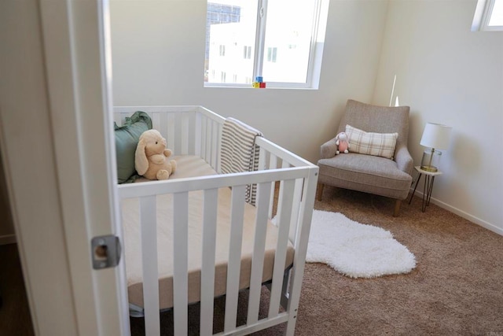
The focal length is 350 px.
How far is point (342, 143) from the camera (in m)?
3.277
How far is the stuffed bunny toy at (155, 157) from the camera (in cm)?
198.9
